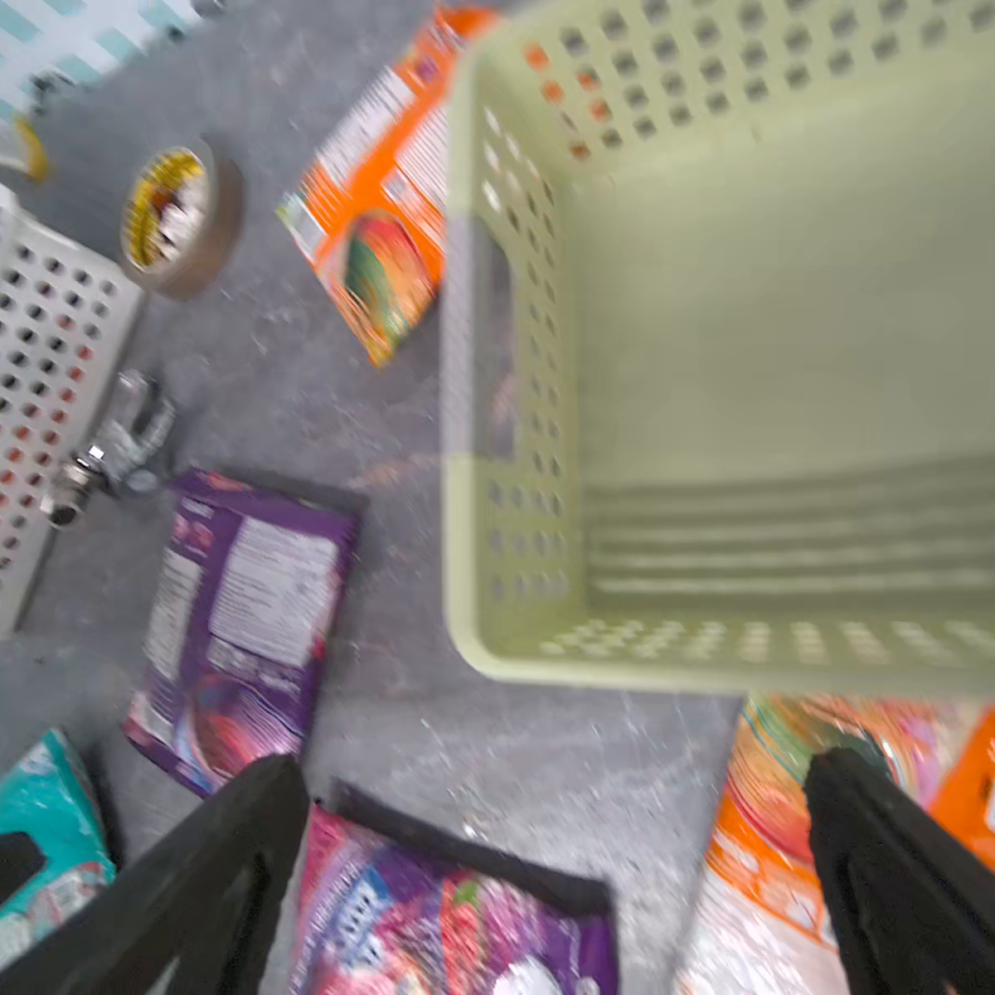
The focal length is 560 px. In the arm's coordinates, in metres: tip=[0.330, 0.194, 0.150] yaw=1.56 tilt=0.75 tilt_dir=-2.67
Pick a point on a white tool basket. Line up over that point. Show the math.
White tool basket: at (54, 302)
Where the gripper would land: (696, 685)
Gap right in the image: about -0.388 m
Gap up in the image: about 0.200 m
Image right, in the arm's axes = (cos(yaw), sin(yaw)) = (cos(1.56), sin(1.56)) = (0.011, 1.000)
Image up, in the arm's axes = (-sin(yaw), cos(yaw)) = (-1.000, 0.011)
Move = gap right * image right + gap up * image up = -0.388 * (0.011, 1.000) + 0.200 * (-1.000, 0.011) = (-0.204, -0.386) m
Target = tip + move = (0.330, 0.194) + (-0.204, -0.386) = (0.126, -0.192) m
Distance to move = sqrt((-0.204)^2 + (-0.386)^2) = 0.437 m
Lined up to begin with (within 0.02 m)? 0.437 >= 0.02, so no
